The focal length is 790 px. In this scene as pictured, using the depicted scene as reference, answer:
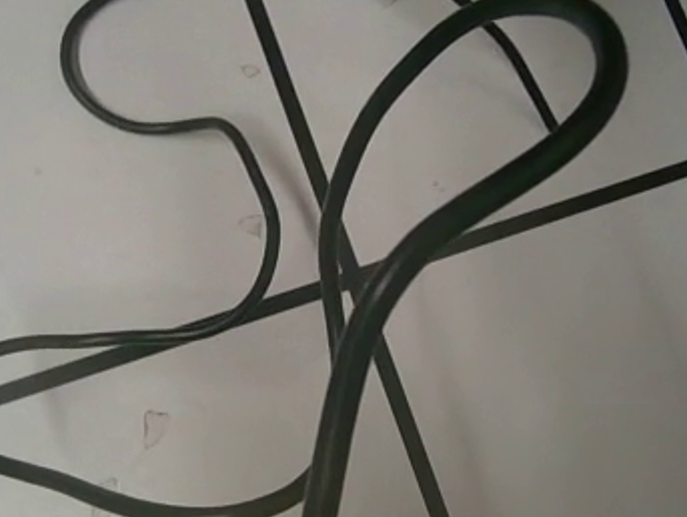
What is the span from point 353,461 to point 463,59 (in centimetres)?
9.5

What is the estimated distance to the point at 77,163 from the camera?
166 millimetres

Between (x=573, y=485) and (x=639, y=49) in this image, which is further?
(x=639, y=49)

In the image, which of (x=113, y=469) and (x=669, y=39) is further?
(x=669, y=39)

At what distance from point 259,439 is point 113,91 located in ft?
0.27

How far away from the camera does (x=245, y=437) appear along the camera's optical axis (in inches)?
6.34

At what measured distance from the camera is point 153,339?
16.2 centimetres

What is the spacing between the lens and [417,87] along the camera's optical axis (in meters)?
0.18

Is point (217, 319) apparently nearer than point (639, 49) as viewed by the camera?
Yes

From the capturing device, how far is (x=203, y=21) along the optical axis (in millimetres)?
178

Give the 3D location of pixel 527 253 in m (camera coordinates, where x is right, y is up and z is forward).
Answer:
(0.041, 0.001, 0.181)

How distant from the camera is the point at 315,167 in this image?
176 millimetres

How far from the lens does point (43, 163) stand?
16.5 centimetres

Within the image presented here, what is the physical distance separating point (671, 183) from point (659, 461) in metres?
0.07

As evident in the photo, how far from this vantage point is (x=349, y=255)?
173 millimetres

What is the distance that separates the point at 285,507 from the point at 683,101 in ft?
0.44

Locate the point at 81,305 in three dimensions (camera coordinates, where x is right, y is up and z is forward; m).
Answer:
(-0.054, -0.010, 0.160)

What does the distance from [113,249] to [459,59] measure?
0.09m

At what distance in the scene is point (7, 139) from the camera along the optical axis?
0.16m

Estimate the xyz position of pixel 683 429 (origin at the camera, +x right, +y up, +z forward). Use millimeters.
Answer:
(76, -38, 179)

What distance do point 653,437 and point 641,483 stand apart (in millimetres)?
11
